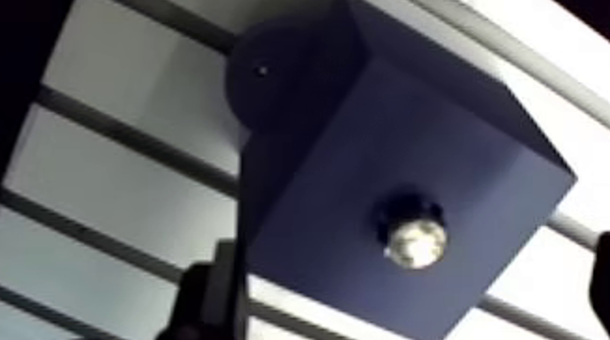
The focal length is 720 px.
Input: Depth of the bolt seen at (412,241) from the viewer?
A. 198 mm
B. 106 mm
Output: A.
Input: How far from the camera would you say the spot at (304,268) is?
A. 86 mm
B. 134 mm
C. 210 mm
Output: C.
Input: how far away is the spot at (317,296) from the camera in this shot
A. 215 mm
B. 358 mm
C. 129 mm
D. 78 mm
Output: A.
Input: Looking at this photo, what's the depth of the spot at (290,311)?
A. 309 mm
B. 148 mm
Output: A.
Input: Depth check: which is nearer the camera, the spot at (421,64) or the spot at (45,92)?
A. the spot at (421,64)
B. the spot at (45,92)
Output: A.
